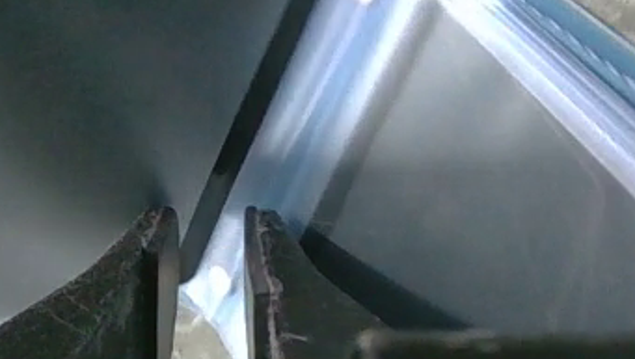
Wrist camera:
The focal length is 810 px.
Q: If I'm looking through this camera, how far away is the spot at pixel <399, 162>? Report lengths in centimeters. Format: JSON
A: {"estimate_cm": 12.9}
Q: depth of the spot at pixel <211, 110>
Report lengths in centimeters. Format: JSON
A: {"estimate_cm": 13.9}
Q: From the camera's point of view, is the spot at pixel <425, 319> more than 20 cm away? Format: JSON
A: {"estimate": false}
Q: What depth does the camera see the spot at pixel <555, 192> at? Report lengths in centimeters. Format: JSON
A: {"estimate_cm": 11.4}
